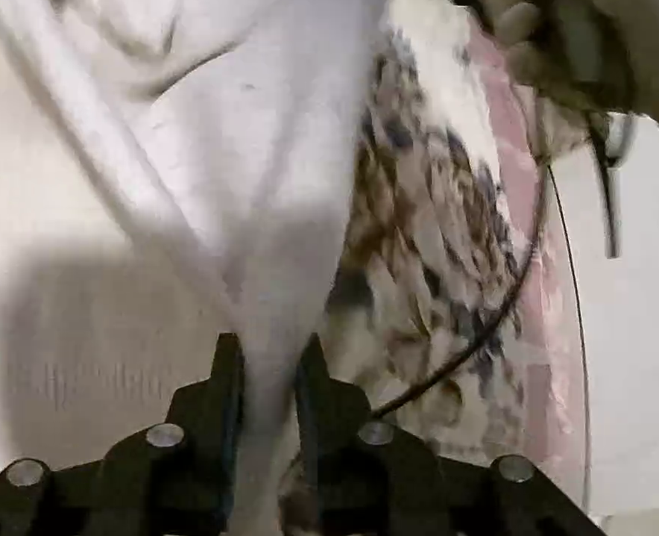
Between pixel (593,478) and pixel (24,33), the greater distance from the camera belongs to pixel (593,478).
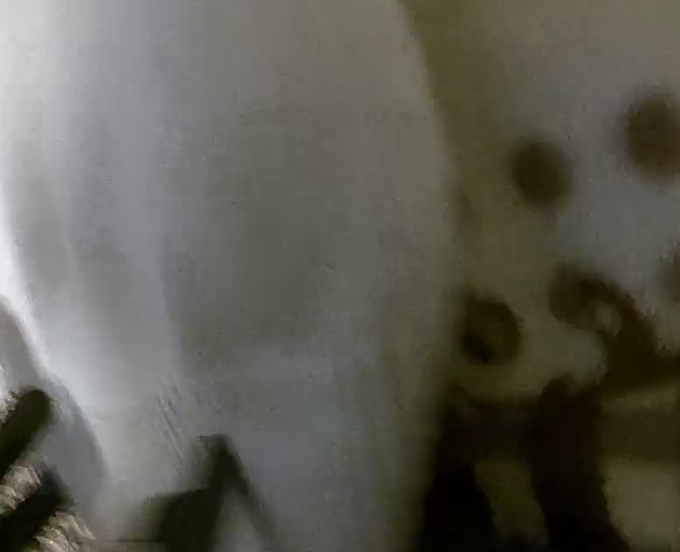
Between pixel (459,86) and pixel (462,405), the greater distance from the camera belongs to pixel (462,405).
